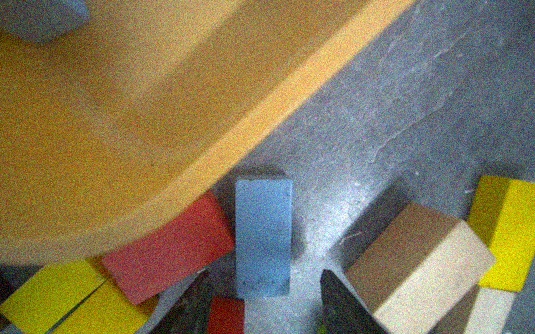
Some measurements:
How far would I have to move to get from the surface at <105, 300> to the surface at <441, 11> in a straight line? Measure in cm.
roughly 22.9 centimeters
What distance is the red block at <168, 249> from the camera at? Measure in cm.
It's roughly 9.2 centimeters from the lens.
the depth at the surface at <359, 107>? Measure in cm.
Looks like 10.5 centimeters.
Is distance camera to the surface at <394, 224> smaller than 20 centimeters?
yes
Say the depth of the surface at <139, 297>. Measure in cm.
About 9.5 centimeters from the camera.
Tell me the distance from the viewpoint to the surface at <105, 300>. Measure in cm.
The camera is 9.5 centimeters from the surface at <105, 300>.
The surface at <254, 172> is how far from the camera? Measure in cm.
Roughly 10.5 centimeters.
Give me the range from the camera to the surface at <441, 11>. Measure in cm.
Close to 10.2 centimeters.
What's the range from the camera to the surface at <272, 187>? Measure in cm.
9.2 centimeters or so.
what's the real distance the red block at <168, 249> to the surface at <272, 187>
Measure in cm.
About 5.9 centimeters.
